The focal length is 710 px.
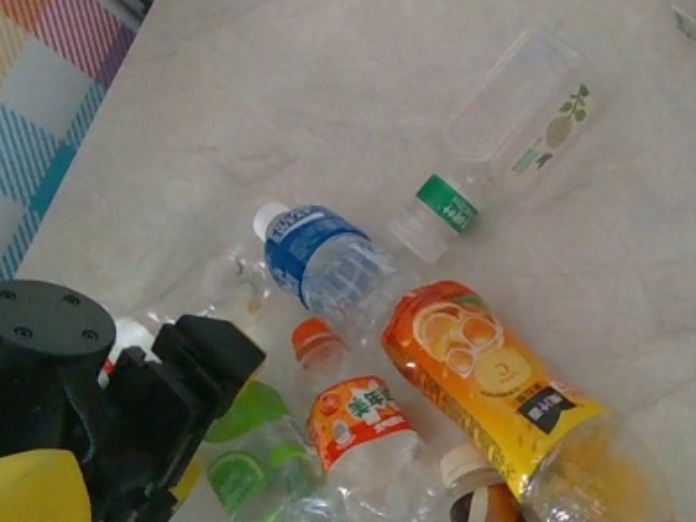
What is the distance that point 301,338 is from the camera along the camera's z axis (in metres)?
0.47

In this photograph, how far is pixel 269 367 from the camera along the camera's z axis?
0.52m

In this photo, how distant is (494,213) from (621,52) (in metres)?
0.14

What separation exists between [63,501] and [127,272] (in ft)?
1.93

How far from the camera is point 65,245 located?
0.73m

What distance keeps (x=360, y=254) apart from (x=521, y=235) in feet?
0.34

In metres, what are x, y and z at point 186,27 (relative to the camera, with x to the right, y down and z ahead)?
(-0.177, -0.259, 0.784)

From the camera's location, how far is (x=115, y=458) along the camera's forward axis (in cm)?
36.9

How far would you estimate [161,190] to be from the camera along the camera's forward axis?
681mm

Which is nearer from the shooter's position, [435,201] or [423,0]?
[435,201]

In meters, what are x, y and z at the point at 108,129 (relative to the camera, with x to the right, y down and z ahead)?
(-0.257, -0.143, 0.780)

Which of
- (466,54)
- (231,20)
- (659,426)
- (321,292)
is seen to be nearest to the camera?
(659,426)

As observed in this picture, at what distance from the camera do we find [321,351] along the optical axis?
1.503 feet

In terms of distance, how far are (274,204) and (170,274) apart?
14.5 centimetres

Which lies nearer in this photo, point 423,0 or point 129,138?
point 423,0

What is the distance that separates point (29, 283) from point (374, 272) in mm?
185

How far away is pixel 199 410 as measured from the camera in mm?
393

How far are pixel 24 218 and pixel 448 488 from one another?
64.2 cm

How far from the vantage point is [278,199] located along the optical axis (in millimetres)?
589

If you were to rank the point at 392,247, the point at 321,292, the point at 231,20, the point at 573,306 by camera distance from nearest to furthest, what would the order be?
the point at 573,306, the point at 321,292, the point at 392,247, the point at 231,20

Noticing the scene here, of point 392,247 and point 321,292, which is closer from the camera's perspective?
point 321,292

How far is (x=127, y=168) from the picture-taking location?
2.388 feet

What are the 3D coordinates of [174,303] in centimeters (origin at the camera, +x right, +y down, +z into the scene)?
(-14.3, 3.4, 60.5)
